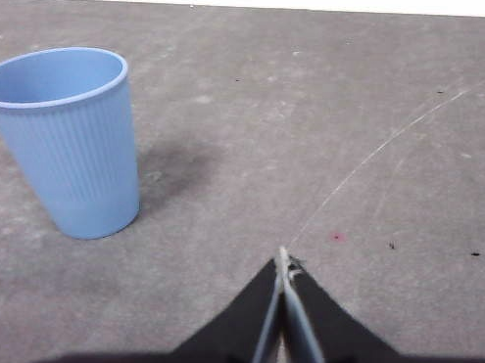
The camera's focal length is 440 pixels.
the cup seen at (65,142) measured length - 12 cm
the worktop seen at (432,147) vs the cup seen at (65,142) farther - the worktop
